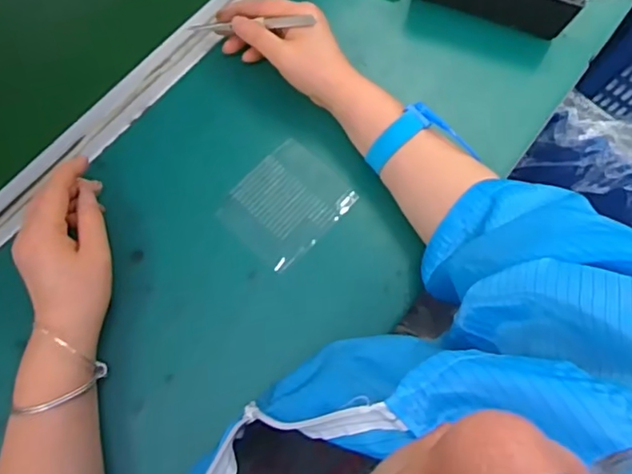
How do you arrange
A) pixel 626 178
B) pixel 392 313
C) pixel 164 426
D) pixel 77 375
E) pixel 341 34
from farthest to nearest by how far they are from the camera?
pixel 626 178 → pixel 341 34 → pixel 392 313 → pixel 164 426 → pixel 77 375

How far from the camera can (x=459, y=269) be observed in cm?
39.7

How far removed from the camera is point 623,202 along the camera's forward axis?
73.5 cm

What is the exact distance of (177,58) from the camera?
0.540 meters

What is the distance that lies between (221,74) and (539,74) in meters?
0.328

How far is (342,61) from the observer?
1.638 ft

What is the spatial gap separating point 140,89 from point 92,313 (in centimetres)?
22.7

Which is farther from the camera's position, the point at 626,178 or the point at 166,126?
the point at 626,178

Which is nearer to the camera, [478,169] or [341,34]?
[478,169]

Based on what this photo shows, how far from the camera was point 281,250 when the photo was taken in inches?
19.74

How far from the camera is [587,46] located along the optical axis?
1.951ft

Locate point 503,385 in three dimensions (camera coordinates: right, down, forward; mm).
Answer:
(76, 60, 229)

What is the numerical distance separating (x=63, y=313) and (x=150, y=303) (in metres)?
0.082

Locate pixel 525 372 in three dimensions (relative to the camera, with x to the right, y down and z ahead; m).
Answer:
(0.085, 0.055, 0.229)

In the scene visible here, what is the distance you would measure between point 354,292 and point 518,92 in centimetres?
27.5

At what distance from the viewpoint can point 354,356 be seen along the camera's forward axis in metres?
0.353

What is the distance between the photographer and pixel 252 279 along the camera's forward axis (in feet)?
1.626

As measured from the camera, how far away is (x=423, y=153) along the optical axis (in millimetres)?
487

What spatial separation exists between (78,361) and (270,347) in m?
0.155

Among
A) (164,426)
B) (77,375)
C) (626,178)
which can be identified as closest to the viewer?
(77,375)

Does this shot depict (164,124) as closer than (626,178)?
Yes

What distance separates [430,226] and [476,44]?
0.229 meters

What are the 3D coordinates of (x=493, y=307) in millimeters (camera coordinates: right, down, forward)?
(97, 38, 308)
